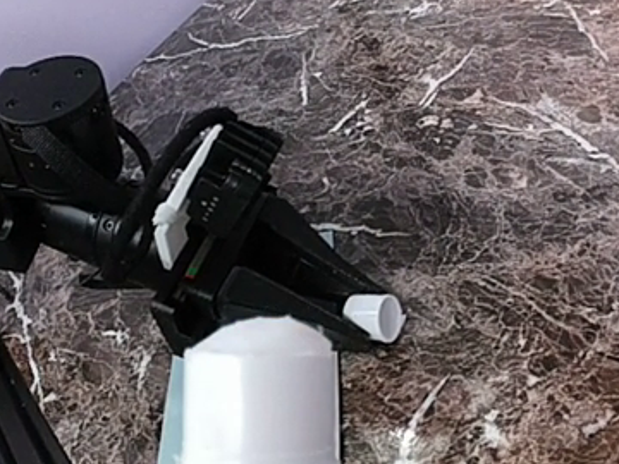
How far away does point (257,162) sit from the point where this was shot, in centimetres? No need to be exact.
About 23 centimetres from the camera.

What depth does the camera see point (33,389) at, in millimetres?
Close to 411 millimetres.

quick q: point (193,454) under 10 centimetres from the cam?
Yes

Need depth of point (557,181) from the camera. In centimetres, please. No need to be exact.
Point (557,181) sits about 31 centimetres away.

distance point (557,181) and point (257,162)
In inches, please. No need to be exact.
Around 7 inches, point to point.

